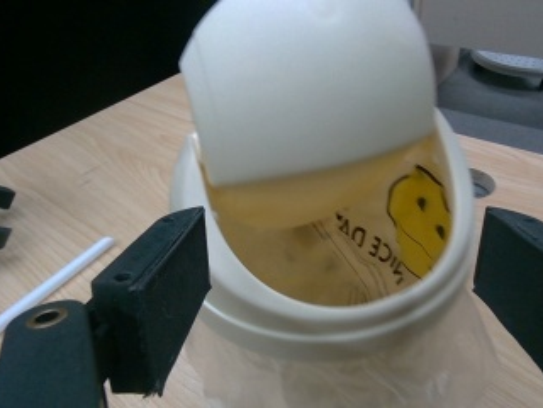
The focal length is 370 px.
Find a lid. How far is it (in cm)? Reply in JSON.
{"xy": [306, 72], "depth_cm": 11.1}
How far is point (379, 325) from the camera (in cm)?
12.1
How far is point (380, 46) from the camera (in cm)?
11.9
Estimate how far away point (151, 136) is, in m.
0.508
